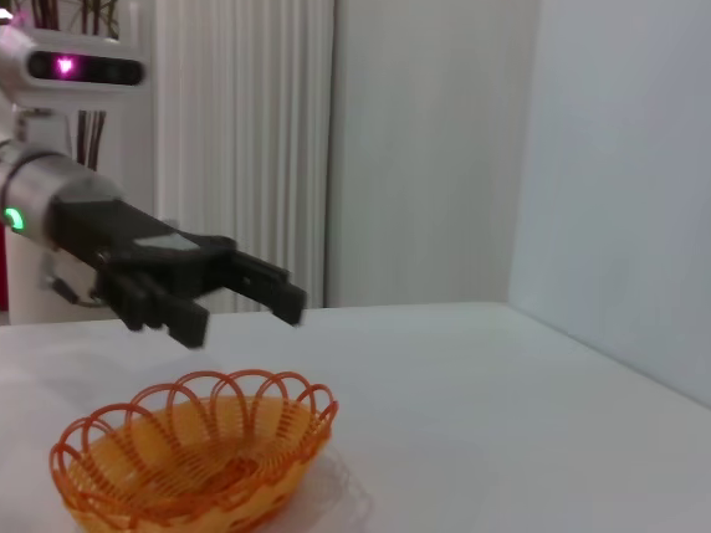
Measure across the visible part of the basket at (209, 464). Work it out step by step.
Real span ≈ 13.4 cm
Opposite edges: (51, 451), (318, 451)
Span in pixels = 318 - 51 = 267 px
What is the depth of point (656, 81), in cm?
62.5
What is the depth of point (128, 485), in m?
0.400
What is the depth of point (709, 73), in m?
0.574
